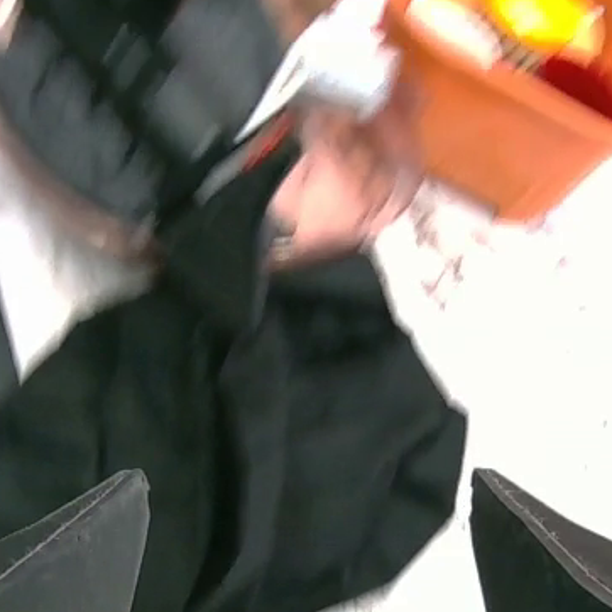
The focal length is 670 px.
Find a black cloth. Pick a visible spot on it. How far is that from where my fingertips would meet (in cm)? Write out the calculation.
Where the fingertips would meet: pixel (307, 485), depth ≈ 14.9 cm
Black cloth: pixel (158, 393), depth ≈ 45.4 cm
Ahead = object depth − fingertip depth = 45.4 − 14.9 = 30.5 cm
Right of the fingertips ≈ -11.4 cm
Down from the fingertips ≈ -2.3 cm
Total distance = √(ahead² + right² + down²) = √(30.5² + (-11.4)² + (-2.3)²) = 32.6 cm
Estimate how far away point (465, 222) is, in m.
0.69
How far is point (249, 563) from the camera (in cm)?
35.9
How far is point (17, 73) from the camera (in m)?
0.47
